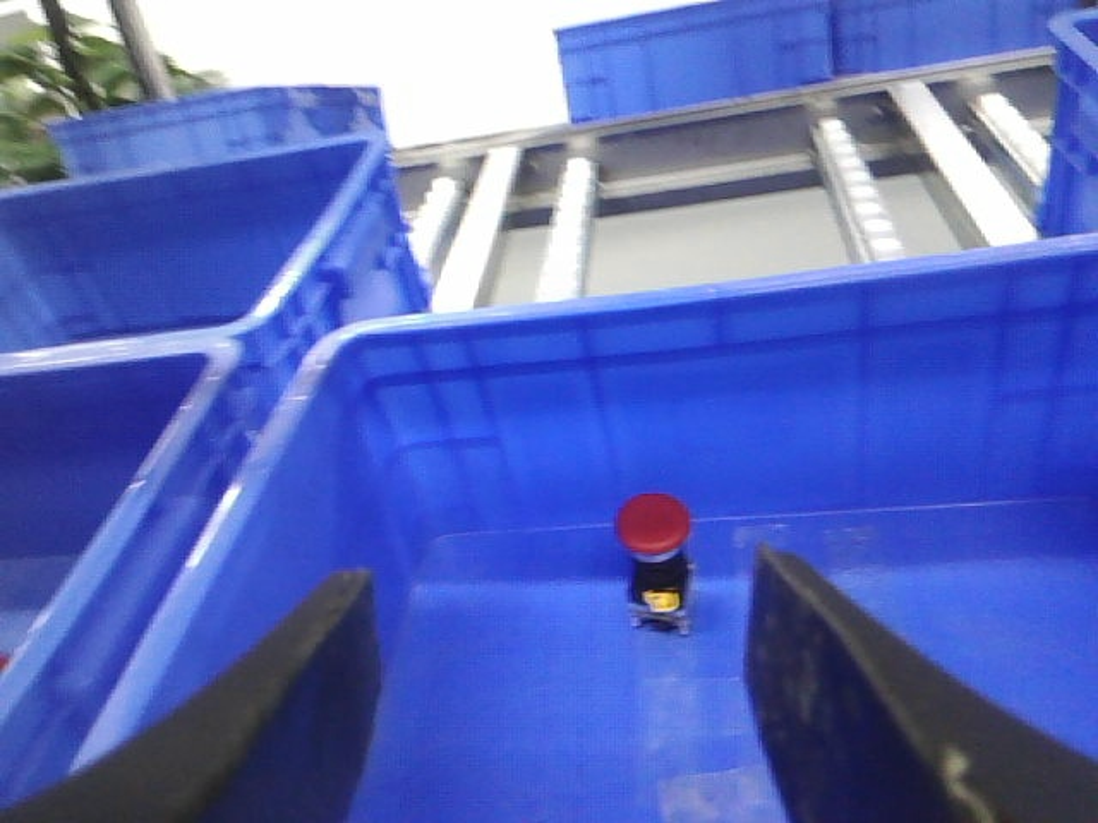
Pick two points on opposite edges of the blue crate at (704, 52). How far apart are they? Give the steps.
Physical span: about 41.4 cm
Opposite edges: (565, 77), (827, 31)
Span in pixels = sqrt((827 - 565)^2 + (77 - 31)^2) = 266 px
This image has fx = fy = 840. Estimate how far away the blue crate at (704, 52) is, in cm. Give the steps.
Depth = focal length * physical span / span in pixels = 840 * 41.4 / 266 = 130.7 cm
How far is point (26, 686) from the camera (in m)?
0.305
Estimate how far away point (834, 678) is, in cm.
8.6
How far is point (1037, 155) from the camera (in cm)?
81.9
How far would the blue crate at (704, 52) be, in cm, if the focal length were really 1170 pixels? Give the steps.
Depth = focal length * physical span / span in pixels = 1170 * 41.4 / 266 = 182.1 cm
